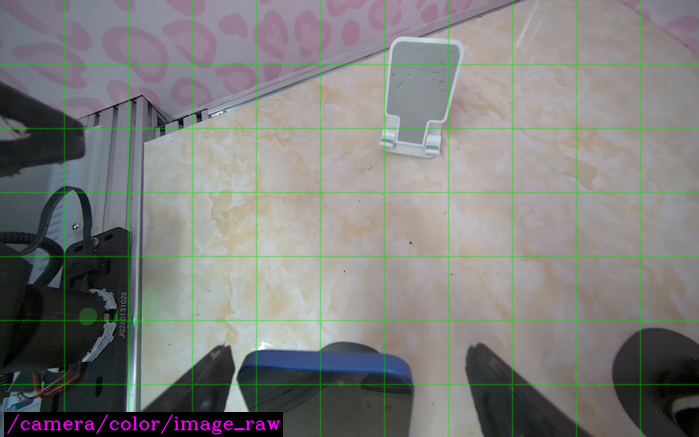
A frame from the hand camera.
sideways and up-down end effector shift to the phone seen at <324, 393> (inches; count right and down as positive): (-0.3, 0.5)
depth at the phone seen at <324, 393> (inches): 3.8
